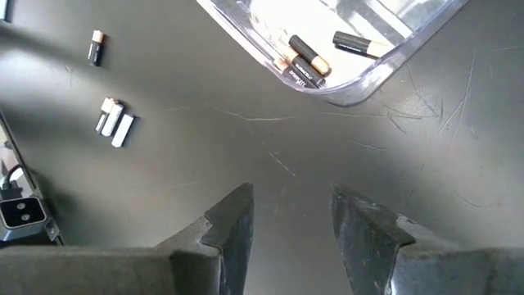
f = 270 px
1. How big is the sideways gap from the hand to the silvery-white battery located at [124, 126], and which way?
17.6 cm to the left, roughly.
2. Straight-line distance, gripper fingertips to the dark copper-tipped battery located at [295, 60]?
About 15.9 cm from the dark copper-tipped battery located at [295, 60].
3. After a 8.4 cm push forward along its pointing axis, is the end effector still shy of the silvery-white battery located at [124, 126]? Write 1 for yes and 0 for no.
1
